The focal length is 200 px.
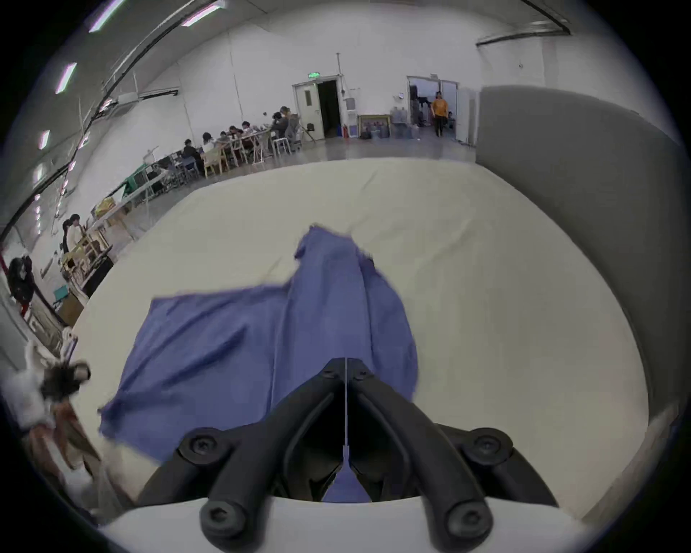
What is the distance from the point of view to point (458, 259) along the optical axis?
37.4 cm

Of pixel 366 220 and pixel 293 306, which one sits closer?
pixel 293 306

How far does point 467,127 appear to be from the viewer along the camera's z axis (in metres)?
4.35

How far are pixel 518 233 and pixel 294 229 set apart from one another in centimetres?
61.4

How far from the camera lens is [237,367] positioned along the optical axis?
0.829 ft

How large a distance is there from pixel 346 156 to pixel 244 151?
281.1 cm

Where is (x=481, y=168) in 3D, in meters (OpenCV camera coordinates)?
(0.748, -0.600, 0.865)

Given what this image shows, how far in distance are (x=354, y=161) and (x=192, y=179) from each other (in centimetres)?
621.3

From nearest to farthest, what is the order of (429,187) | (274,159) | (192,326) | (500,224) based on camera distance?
1. (192,326)
2. (500,224)
3. (429,187)
4. (274,159)

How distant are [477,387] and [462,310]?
0.13m

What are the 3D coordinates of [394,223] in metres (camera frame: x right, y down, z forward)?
(0.121, -0.133, 0.486)

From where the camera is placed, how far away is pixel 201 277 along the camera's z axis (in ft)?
1.35

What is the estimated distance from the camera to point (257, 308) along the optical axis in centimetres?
32.7

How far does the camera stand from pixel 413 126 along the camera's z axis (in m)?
4.75

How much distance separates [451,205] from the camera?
543 millimetres

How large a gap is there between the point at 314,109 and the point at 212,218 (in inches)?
272.80

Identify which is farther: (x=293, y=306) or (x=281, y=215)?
(x=281, y=215)

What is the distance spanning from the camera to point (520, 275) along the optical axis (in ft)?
1.06

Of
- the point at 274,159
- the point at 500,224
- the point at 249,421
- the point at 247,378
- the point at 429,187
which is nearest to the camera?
the point at 249,421

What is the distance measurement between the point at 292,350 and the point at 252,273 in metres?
0.22

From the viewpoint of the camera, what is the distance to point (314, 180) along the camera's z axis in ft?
2.63

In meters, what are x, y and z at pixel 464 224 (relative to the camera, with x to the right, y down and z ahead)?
(0.308, -0.135, 0.463)

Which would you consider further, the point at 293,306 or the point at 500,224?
the point at 500,224
